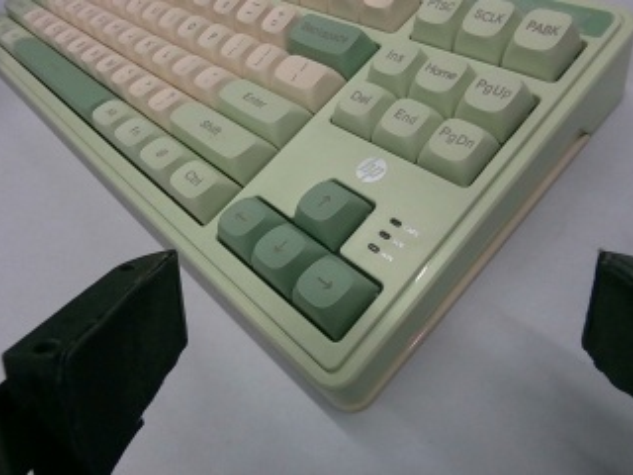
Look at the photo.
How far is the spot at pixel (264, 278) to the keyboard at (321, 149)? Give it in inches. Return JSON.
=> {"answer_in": 1.9}
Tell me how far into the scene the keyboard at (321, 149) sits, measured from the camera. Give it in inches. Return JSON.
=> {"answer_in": 5.7}
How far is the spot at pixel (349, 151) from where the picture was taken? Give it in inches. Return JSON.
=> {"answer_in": 5.6}
